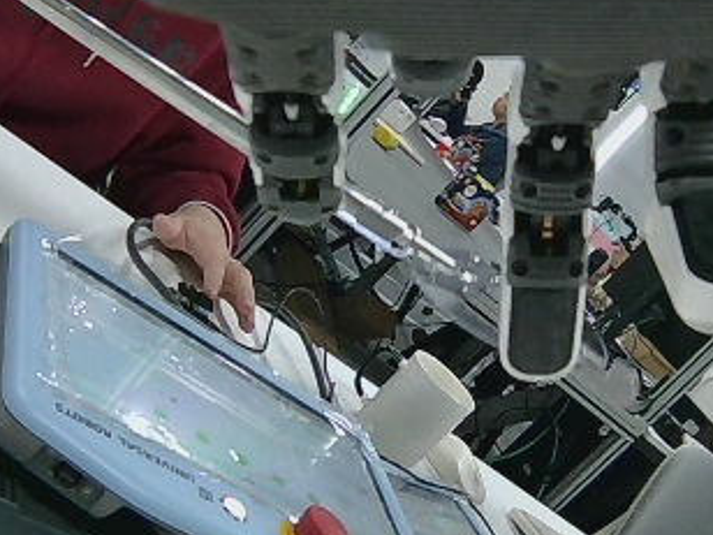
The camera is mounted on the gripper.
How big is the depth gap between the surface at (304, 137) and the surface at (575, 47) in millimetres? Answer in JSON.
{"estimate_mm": 68}
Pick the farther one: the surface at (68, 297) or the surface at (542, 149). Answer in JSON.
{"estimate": "surface at (68, 297)"}
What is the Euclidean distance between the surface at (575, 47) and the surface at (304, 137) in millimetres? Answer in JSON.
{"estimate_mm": 77}
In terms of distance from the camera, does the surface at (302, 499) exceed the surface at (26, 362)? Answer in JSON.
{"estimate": true}
